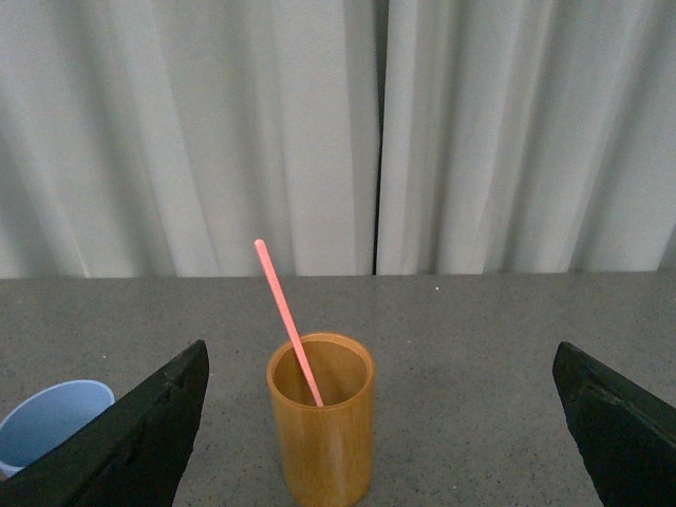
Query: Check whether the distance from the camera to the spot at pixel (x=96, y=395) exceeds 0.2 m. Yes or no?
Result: Yes
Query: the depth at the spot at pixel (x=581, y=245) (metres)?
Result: 0.671 m.
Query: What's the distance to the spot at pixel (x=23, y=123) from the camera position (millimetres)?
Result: Around 554 mm.
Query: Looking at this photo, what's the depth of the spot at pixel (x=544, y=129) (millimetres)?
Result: 581 mm.
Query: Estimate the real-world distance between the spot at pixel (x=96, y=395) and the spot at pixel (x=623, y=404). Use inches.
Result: Looks like 14.4 in.
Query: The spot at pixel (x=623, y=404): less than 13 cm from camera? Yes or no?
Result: Yes
